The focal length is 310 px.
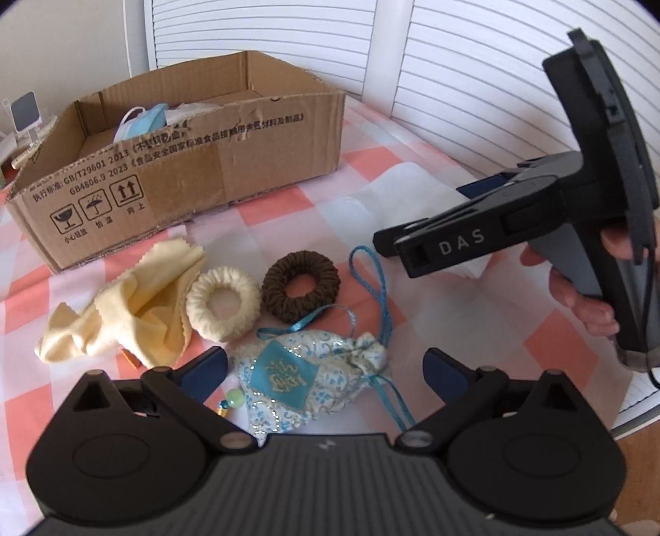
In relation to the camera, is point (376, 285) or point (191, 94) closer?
point (376, 285)

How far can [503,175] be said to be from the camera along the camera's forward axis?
20.2 centimetres

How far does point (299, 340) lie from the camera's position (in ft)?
0.43

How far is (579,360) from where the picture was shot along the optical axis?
15.6cm

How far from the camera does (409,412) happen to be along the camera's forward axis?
0.461ft

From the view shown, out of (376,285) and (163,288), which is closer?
(163,288)

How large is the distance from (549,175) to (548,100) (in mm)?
261

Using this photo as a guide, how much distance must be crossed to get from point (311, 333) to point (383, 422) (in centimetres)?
5.7

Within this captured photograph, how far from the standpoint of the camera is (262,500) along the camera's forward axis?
0.04 meters

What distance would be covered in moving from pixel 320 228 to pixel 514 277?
0.15m

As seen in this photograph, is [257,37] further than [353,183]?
Yes

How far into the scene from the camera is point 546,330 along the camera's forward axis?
17.2 centimetres

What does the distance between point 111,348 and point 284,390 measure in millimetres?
102

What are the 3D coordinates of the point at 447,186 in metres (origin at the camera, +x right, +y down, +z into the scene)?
(0.107, -0.080, 0.249)

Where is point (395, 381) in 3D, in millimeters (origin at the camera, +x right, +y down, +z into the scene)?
(36, 55, 152)

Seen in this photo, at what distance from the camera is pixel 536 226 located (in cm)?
10.7

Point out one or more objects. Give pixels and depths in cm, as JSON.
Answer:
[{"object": "orange-and-white checked tablecloth", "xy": [549, 351], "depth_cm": 16.2}, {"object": "pink-and-white checked tablecloth", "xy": [516, 330], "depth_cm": 17.2}, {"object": "pale-yellow cloth", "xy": [124, 313], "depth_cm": 12.2}, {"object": "white-and-blue floral drawstring pouch", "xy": [314, 382], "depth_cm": 12.4}]

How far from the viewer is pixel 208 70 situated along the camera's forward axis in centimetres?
31.8
